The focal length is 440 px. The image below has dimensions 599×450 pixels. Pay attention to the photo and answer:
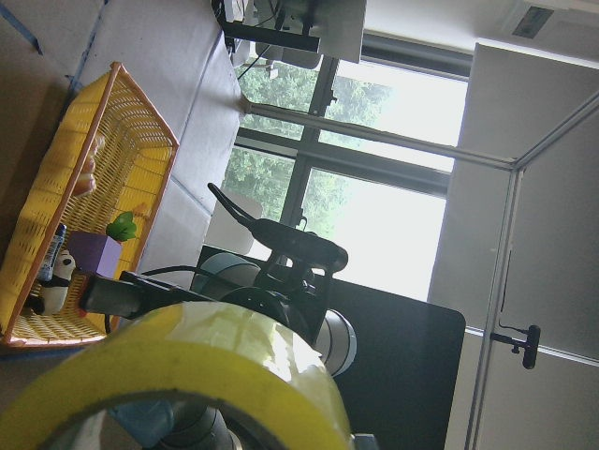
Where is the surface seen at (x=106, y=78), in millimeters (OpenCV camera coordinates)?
(-267, -206, 600)

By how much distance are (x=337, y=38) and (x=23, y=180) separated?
100.7 cm

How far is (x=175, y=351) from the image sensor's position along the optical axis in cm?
11.3

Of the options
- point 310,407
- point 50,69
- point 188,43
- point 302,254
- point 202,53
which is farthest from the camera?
point 202,53

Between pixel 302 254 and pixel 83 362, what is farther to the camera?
pixel 302 254

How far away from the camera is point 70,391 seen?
11.4 centimetres

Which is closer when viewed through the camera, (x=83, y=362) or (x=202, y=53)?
(x=83, y=362)

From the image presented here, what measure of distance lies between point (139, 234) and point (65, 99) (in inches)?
11.26

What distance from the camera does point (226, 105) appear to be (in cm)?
131.0

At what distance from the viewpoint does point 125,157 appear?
79.6 centimetres

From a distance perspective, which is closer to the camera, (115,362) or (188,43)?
(115,362)

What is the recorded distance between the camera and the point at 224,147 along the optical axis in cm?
137.7

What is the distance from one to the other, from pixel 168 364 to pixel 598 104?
123.2 centimetres

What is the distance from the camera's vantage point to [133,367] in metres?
0.112

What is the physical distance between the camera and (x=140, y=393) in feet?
0.366

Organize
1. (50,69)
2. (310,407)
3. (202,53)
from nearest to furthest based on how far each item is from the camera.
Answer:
1. (310,407)
2. (50,69)
3. (202,53)

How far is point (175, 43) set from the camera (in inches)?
35.34

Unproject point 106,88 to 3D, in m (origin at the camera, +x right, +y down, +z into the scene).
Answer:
(-0.265, -0.190, 0.595)

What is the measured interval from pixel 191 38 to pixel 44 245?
61.2 cm

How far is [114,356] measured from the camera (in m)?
0.115

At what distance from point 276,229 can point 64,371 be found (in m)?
0.293

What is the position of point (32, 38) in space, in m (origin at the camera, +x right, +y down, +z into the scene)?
(-0.328, -0.231, 0.531)

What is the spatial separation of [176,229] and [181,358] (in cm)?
107.8
